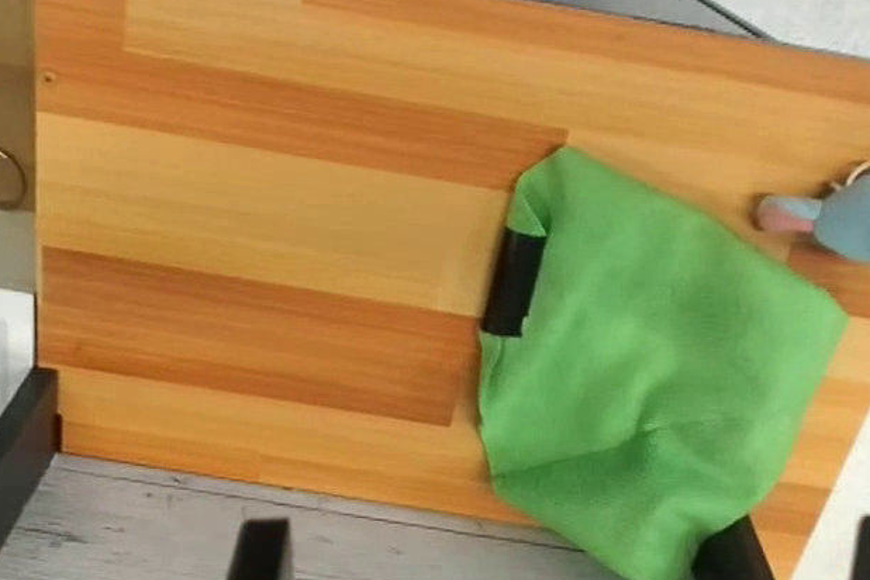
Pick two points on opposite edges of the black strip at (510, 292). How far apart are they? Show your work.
Actual size ≈ 5.2 cm
Opposite edges: (500, 335), (524, 234)
Apparent size = sqrt((524 - 500)^2 + (335 - 234)^2) = 104 px
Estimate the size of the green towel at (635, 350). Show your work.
Actual size ≈ 18.0 cm
Opposite edges: (536, 520), (714, 216)
Apparent size = sqrt((714 - 536)^2 + (520 - 216)^2) = 352 px
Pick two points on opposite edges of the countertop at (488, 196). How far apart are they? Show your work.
Actual size ≈ 26.3 cm
Opposite edges: (433, 506), (523, 2)
Apparent size = sqrt((523 - 433)^2 + (506 - 2)^2) = 512 px
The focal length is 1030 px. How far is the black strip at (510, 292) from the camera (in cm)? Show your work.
Depth = focal length * actual size / apparent size = 1030 * 5.2 / 104 = 51.5 cm
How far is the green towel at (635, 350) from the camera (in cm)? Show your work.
Depth = focal length * actual size / apparent size = 1030 * 18.0 / 352 = 52.7 cm
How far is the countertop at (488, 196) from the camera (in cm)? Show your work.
Depth = focal length * actual size / apparent size = 1030 * 26.3 / 512 = 52.9 cm
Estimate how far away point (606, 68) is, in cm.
45.8
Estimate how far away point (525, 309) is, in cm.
50.7
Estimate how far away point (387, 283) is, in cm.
51.1
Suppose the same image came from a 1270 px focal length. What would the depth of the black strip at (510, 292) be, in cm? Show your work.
Depth = focal length * actual size / apparent size = 1270 * 5.2 / 104 = 63.5 cm
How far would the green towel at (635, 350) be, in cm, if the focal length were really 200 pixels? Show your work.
Depth = focal length * actual size / apparent size = 200 * 18.0 / 352 = 10.2 cm
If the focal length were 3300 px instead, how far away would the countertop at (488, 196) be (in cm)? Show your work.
Depth = focal length * actual size / apparent size = 3300 * 26.3 / 512 = 169.5 cm
